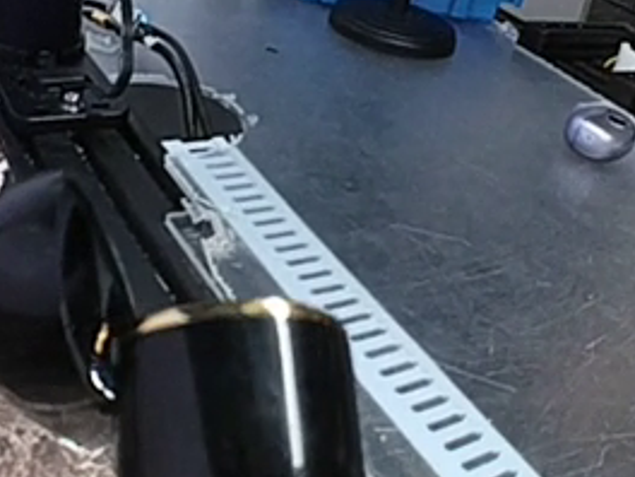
[INFO] line length the point at column 573, row 90 to the point at column 85, row 54 (inches): 16.1
[INFO] less depth (the point at column 176, row 396 vs the point at column 184, row 172): point at column 176, row 396
[INFO] distance the point at column 253, row 287 to the point at column 234, row 263 (inches): 0.7
[INFO] Euclidean distance the point at column 184, row 25 to the point at column 176, row 396 (inches): 22.8
[INFO] the point at column 184, row 25 depth from viewpoint (inches): 24.0
